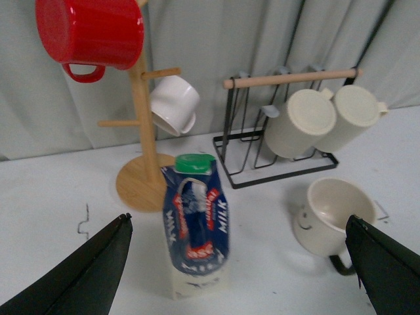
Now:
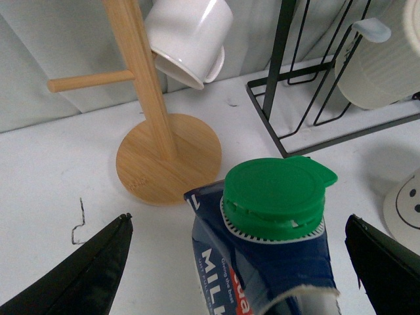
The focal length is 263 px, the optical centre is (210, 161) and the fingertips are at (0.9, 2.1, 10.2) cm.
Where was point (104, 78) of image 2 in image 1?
[125, 124]
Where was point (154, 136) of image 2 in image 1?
[146, 165]
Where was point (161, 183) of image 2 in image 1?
[146, 197]
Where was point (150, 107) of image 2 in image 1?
[146, 145]
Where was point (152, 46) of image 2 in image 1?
[152, 109]
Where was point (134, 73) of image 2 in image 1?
[141, 122]
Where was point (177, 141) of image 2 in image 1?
[160, 171]
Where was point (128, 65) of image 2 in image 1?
[137, 117]
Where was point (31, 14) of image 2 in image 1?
[85, 86]
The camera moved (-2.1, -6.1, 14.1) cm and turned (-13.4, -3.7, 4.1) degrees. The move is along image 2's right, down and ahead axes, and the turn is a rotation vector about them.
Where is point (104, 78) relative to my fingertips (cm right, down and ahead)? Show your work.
Match in image 1: (125, 124)
Lens distortion: small
Without the rotation = (125, 124) rotated by (13.4, 3.7, -4.1) degrees = (134, 65)
Disparity in x = 134 - 104 = 30 px
Pixels from centre = 134 - 210 = -76 px
Depth = (focal length * move right - pixels from centre * move ahead) / disparity = (263 * (-2.1) - (-76) * 14.1) / 30 = (-552.3 - (-1071.6)) / 30 = 519.3 / 30 = 17.3 cm
Right of the camera = (x - centre x) * depth / focal length = (104 - 210) * 17.3 / 263 = -7.0 cm
Down from the camera = (y - centre y) * depth / focal length = (78 - 161) * 17.3 / 263 = -5.5 cm
Offset = (right, down, depth) - fingertips = (-7.0, -5.5, 17.3) - (0.9, 2.1, 10.2) = (-7.9, -7.6, 7.1) cm
Is that point where the fingertips would close? no
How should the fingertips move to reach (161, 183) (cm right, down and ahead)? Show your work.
Match in image 1: (146, 197)
Lens distortion: small
Without the rotation = (146, 197) rotated by (13.4, 3.7, -4.1) degrees = (165, 139)
Disparity in y = 139 - 183 = -44 px
Pixels from centre = 139 - 161 = -22 px
Depth = (focal length * move down - pixels from centre * move ahead) / disparity = (263 * (-6.1) - (-22) * 14.1) / (-44) = (-1604.3 - (-310.2)) / (-44) = -1294.1 / (-44) = 29.4 cm
Right of the camera = (x - centre x) * depth / focal length = (161 - 210) * 29.4 / 263 = -5.5 cm
Down from the camera = (y - centre y) * depth / focal length = (183 - 161) * 29.4 / 263 = 2.5 cm
Offset = (right, down, depth) - fingertips = (-5.5, 2.5, 29.4) - (0.9, 2.1, 10.2) = (-6.4, 0.4, 19.2) cm
Is that point where the fingertips would close? no
